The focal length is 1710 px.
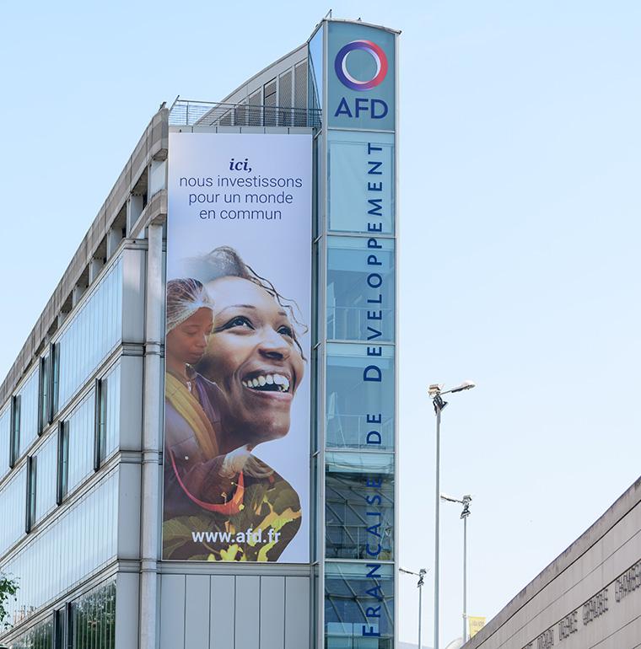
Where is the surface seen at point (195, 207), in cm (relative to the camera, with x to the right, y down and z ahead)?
(-422, -394, 5778)

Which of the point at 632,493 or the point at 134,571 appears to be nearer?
the point at 632,493

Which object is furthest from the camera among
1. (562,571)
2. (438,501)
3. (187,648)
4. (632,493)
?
(438,501)

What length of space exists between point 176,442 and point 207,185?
8.75 meters

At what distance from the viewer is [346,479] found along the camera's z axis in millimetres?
56188

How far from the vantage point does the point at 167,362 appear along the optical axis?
56.8 meters

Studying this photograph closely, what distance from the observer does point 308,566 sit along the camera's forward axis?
184ft

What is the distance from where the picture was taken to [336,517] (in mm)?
55844

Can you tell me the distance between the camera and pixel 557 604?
41.5 metres

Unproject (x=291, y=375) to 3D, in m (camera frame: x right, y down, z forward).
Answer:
(-0.96, 1.69, 56.81)

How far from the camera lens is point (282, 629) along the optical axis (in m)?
55.7

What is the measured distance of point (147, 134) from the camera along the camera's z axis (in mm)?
59719

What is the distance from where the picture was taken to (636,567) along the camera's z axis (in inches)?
1323

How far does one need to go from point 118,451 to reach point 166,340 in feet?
13.5

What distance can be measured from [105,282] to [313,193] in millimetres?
9181

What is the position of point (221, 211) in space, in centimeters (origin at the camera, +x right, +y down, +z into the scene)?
(-333, -378, 5753)

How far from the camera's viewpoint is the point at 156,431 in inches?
2222

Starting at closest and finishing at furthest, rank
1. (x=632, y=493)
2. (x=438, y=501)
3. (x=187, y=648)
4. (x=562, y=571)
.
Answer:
1. (x=632, y=493)
2. (x=562, y=571)
3. (x=187, y=648)
4. (x=438, y=501)

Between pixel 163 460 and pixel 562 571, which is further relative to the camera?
pixel 163 460

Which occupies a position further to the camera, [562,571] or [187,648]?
[187,648]

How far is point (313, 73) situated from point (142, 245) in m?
8.40

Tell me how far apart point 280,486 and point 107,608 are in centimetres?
738

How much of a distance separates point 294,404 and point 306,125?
9769 millimetres
